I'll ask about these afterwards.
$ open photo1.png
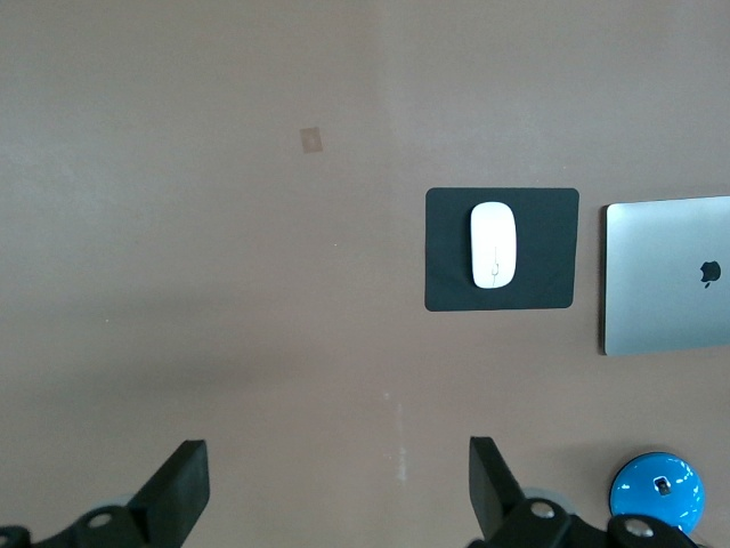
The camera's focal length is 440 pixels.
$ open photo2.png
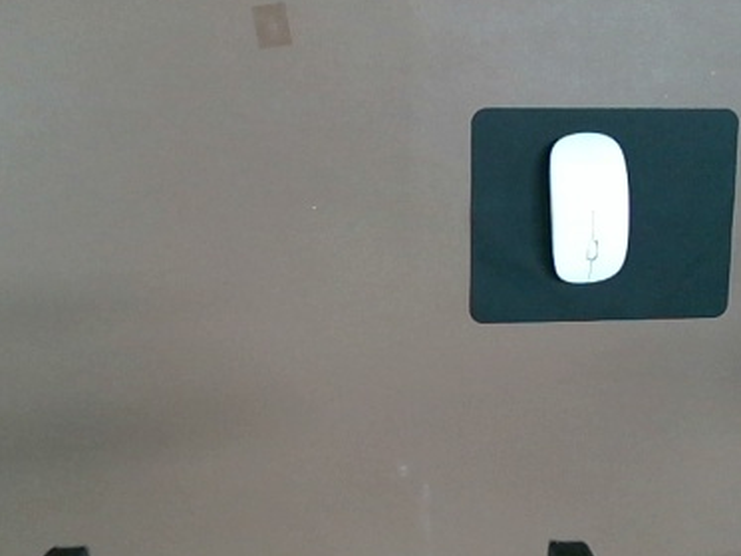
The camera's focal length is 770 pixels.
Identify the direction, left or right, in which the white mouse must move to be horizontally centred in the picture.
left

